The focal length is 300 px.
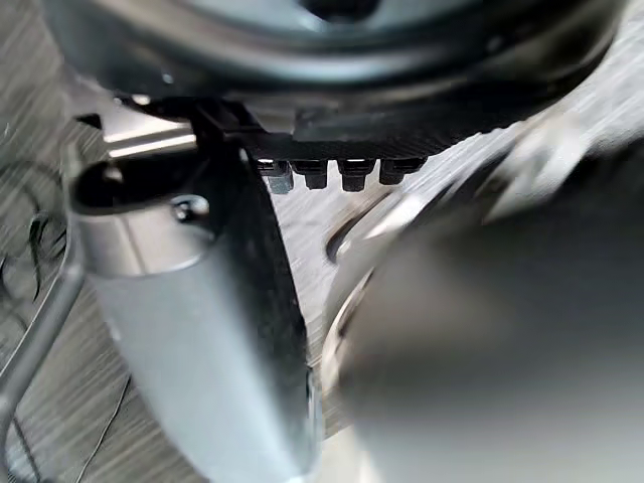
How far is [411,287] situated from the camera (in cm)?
18.3

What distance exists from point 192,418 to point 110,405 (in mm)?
954

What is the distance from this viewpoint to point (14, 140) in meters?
0.640

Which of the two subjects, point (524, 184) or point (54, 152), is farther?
point (54, 152)

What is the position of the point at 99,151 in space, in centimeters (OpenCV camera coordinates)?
(-47.3, -19.4, 62.6)

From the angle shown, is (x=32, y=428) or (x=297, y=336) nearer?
(x=297, y=336)

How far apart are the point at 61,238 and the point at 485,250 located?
854mm

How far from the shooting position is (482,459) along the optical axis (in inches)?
3.65

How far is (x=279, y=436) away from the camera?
6.1 centimetres

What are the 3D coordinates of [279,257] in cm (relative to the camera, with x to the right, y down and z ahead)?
(-1.0, 0.2, 6.2)

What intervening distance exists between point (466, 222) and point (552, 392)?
0.113 metres

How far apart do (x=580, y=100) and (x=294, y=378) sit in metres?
0.678

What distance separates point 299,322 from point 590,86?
681mm

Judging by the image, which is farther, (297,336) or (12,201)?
(12,201)

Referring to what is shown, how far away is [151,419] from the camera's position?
755 millimetres

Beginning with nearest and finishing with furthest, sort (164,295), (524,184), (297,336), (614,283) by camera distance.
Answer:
(164,295)
(297,336)
(614,283)
(524,184)

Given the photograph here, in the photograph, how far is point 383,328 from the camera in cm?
18.1

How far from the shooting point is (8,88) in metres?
0.616

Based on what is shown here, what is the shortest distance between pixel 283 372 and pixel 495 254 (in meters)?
0.124

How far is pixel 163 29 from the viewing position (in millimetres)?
37

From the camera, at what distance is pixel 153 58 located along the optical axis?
40 millimetres

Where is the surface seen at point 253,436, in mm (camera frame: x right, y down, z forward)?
(-14, 36, 58)

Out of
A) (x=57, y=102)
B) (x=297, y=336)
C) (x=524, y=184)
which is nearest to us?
(x=297, y=336)
